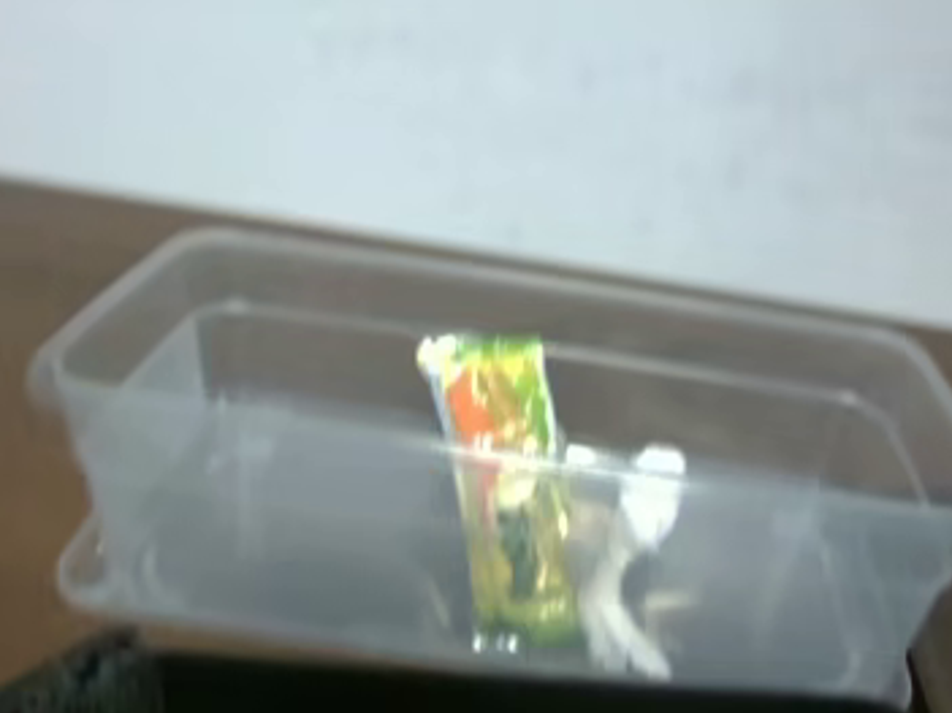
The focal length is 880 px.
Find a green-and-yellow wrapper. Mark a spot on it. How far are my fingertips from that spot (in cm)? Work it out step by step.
Where the fingertips would meet: at (556, 668), depth ≈ 9.5 cm
Green-and-yellow wrapper: at (484, 370), depth ≈ 37.8 cm
Ahead = object depth − fingertip depth = 37.8 − 9.5 = 28.3 cm
Right of the fingertips ≈ -3.4 cm
Down from the fingertips ≈ -2.8 cm
Total distance = √(ahead² + right² + down²) = √(28.3² + (-3.4)² + (-2.8)²) = 28.6 cm
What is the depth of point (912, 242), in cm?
60.7
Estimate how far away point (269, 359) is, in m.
0.40
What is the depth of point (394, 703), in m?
0.28
